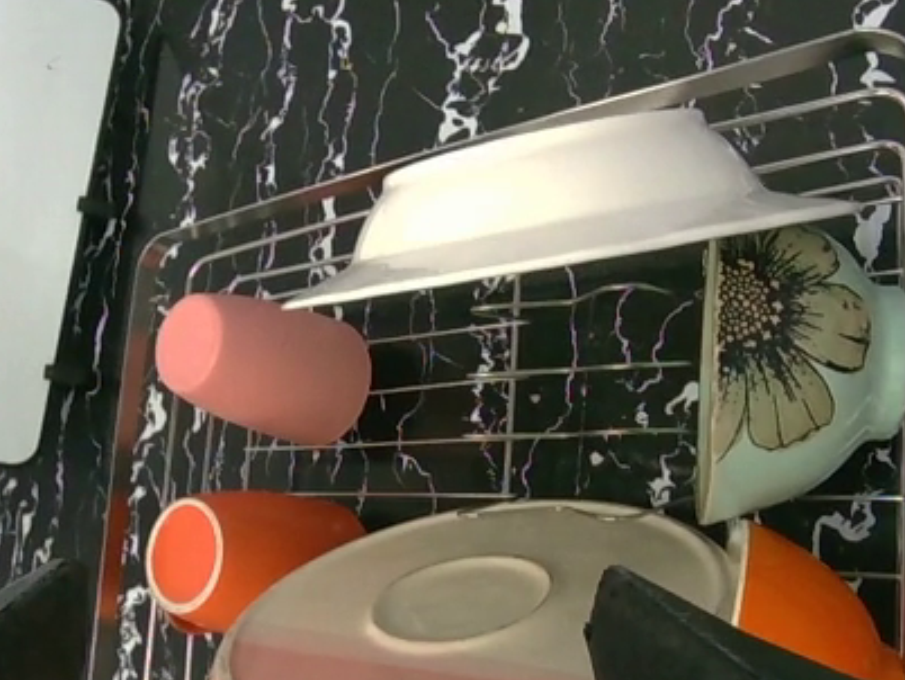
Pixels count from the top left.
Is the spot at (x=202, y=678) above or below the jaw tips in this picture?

below

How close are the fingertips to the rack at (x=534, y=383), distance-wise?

~34.6 cm

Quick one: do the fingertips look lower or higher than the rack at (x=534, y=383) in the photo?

lower

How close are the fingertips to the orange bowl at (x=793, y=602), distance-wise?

~18.7 cm

